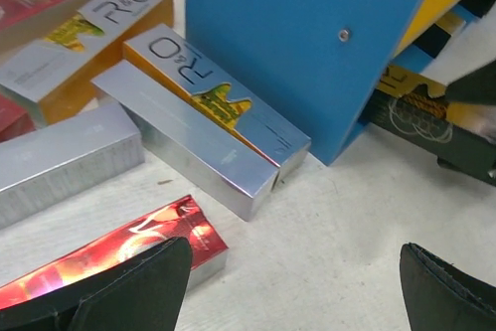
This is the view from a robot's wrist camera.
Reading the photo right to left like a line of Arabic text, do you come to the red box located at (x=12, y=121) before or after the photo's centre?
A. before B. after
B.
Is a leftward sweep from the image centre the one that risks meeting the red box located at (x=12, y=121)?
A. yes B. no
A.
